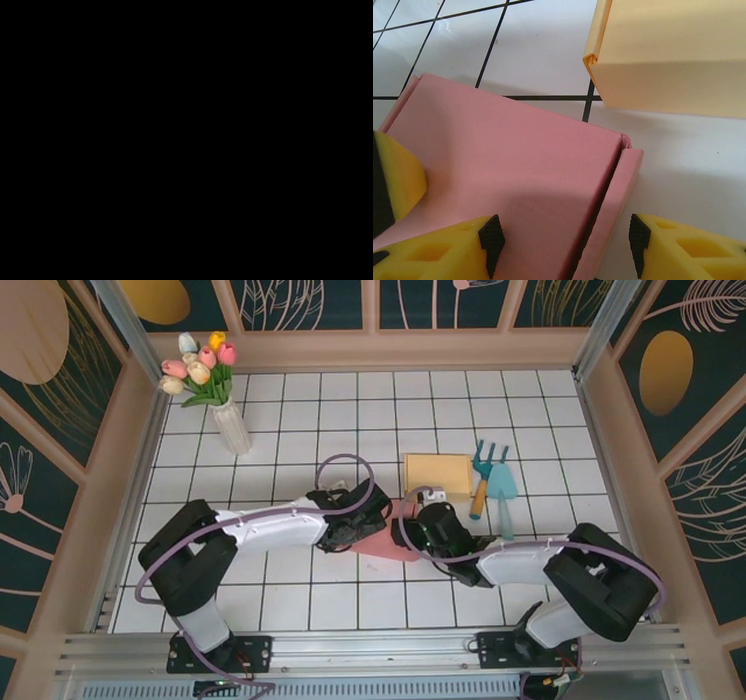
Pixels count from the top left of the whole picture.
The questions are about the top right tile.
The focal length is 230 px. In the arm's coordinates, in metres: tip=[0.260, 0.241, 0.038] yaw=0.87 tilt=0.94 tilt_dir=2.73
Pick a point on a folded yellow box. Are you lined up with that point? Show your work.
Folded yellow box: at (670, 52)
Where the gripper would land if lowered straight down: (564, 227)
Error right in the picture: about 0.051 m
Error up in the picture: about 0.063 m
Picture right, in the arm's axes = (cos(yaw), sin(yaw)) = (cos(0.87), sin(0.87)) = (0.645, 0.764)
Picture up, in the arm's axes = (-sin(yaw), cos(yaw)) = (-0.764, 0.645)
Move = error right * picture right + error up * picture up = 0.051 * (0.645, 0.764) + 0.063 * (-0.764, 0.645) = (-0.015, 0.080) m
Goal = tip + move = (0.260, 0.241) + (-0.015, 0.080) = (0.245, 0.321) m
Length of the move = sqrt((-0.015)^2 + 0.080^2) = 0.081 m
Lined up (within 0.02 m)? 0.081 >= 0.02, so no
